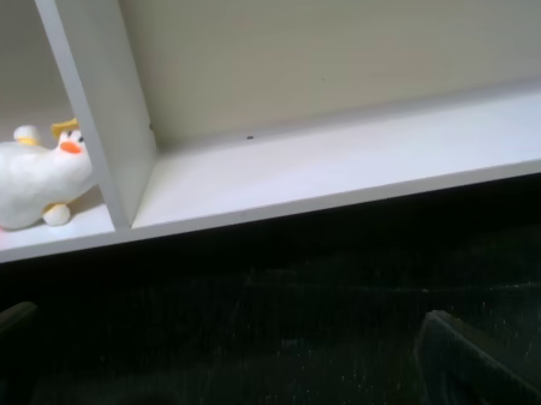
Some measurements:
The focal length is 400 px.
If you stood in front of the camera facing into its lens, which hand would be on the side of the white divider near (77,0): left or right?
Answer:
Right.
Does the white divider near (77,0) lie within pixel columns 0 to width / 2?
Answer:
Yes.
